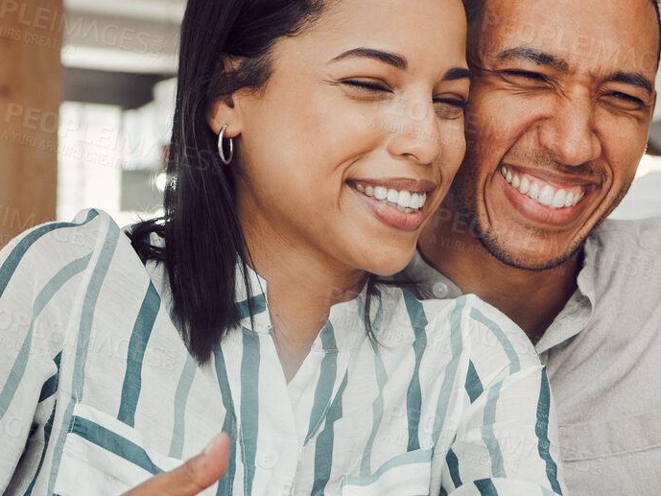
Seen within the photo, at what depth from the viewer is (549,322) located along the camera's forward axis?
158cm

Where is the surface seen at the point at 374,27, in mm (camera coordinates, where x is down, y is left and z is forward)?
(-191, -39, 1194)

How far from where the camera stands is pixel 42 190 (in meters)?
6.29

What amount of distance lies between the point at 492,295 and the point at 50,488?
0.60 m

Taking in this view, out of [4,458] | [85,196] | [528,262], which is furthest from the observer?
[85,196]

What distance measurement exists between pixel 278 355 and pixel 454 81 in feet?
0.97

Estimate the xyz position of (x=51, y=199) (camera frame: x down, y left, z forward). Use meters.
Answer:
(-0.22, 1.26, 6.29)

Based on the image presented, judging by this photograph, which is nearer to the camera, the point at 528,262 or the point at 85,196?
the point at 528,262

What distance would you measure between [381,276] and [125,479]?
1.13ft

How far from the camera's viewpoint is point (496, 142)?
1469mm

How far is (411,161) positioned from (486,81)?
0.33 meters

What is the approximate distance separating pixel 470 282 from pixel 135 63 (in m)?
10.5

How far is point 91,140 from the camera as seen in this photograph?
37.9ft

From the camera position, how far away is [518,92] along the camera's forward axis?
147cm

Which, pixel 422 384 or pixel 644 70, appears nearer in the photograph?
pixel 422 384

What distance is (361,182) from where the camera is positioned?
1.20 m

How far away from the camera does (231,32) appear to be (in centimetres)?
128

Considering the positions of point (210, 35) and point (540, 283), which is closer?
point (210, 35)

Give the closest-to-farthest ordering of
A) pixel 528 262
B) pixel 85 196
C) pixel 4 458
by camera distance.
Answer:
pixel 4 458 → pixel 528 262 → pixel 85 196

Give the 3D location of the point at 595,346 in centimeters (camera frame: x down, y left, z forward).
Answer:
(11, -30, 151)

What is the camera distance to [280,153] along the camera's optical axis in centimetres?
122

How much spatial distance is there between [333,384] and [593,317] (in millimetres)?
418

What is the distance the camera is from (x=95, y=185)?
1233 cm
